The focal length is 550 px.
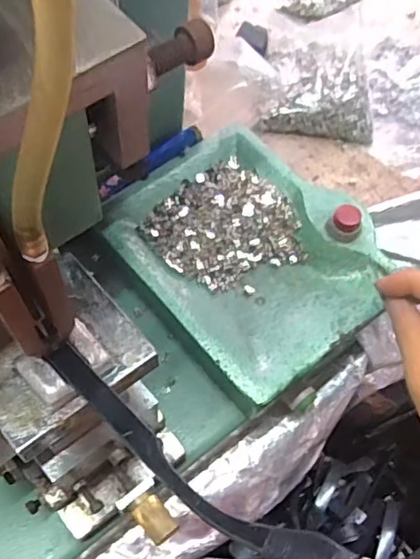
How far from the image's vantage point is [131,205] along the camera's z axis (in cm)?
44.7

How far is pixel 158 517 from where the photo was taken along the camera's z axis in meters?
0.308

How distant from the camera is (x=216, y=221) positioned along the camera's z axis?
44.1cm

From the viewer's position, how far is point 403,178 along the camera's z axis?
62.2 centimetres

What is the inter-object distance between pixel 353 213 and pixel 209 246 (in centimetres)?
11.2

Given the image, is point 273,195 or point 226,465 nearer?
point 226,465

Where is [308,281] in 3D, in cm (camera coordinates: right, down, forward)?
(7.6, 0.4, 44.1)

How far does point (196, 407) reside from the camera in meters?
0.390

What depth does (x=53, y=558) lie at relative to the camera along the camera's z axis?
1.087 feet

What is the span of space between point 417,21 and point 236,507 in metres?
0.689

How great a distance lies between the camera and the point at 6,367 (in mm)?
242

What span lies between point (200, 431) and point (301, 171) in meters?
0.326

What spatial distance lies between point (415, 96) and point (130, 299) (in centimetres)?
45.7

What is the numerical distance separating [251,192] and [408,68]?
376 millimetres

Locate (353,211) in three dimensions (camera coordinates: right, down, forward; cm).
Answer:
(10.8, -4.9, 43.9)

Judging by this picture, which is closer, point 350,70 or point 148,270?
point 148,270

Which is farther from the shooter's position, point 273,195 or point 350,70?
point 350,70

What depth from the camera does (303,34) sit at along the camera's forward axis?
0.708 metres

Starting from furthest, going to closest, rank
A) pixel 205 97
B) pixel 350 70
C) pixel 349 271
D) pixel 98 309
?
pixel 350 70, pixel 205 97, pixel 349 271, pixel 98 309

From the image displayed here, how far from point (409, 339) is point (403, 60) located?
474 mm

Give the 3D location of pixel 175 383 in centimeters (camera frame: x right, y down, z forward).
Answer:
(-2.6, 7.7, 39.9)

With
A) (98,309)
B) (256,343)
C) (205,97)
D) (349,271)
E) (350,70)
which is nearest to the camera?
(98,309)

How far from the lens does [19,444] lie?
0.222m
